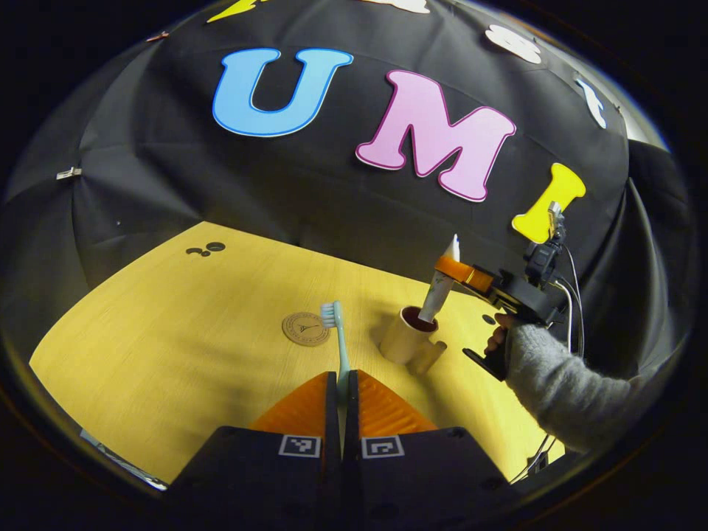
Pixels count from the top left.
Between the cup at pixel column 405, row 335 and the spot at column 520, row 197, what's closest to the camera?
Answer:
The cup at pixel column 405, row 335 is closer.
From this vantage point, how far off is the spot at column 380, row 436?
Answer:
7.1 cm, roughly.
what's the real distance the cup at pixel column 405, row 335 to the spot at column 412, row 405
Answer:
Roughly 13.7 cm.
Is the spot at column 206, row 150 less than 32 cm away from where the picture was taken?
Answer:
No
